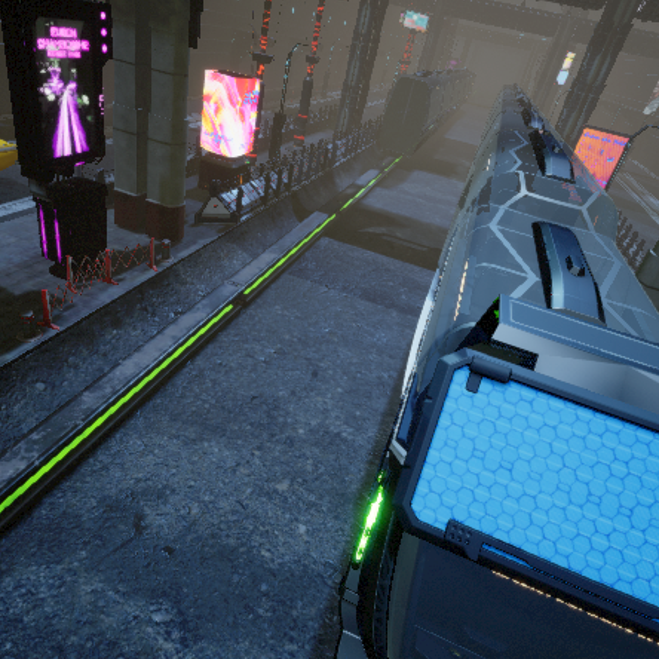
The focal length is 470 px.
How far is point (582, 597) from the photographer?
10.4ft

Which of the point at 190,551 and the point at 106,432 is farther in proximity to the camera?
the point at 106,432

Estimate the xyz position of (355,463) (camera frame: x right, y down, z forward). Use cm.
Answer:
(53, 277, 1013)

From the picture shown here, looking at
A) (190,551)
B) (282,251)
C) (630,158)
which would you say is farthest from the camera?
(630,158)

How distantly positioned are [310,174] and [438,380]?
2124cm

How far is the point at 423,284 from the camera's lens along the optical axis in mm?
18078

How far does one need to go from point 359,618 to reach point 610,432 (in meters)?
2.84

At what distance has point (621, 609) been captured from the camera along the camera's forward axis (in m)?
3.13

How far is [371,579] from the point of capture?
4.43 m

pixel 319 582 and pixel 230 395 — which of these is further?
pixel 230 395

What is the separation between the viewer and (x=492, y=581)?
4822 millimetres

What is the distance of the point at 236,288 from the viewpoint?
13.6 m

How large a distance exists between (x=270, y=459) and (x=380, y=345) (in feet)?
18.0

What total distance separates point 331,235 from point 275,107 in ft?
77.4

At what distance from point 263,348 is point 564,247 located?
8.20 m

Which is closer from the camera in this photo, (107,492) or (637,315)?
(637,315)

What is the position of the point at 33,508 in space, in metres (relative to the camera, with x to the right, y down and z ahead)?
(-4.88, 2.92, 7.92)

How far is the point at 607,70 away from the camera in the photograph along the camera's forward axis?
84.1 feet

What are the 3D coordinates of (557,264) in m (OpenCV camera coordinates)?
(2.77, -0.81, 5.81)

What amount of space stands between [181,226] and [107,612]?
10.3 meters

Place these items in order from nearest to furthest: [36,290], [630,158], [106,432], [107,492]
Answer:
1. [107,492]
2. [106,432]
3. [36,290]
4. [630,158]

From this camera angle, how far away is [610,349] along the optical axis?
3.79 metres

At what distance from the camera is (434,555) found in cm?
587
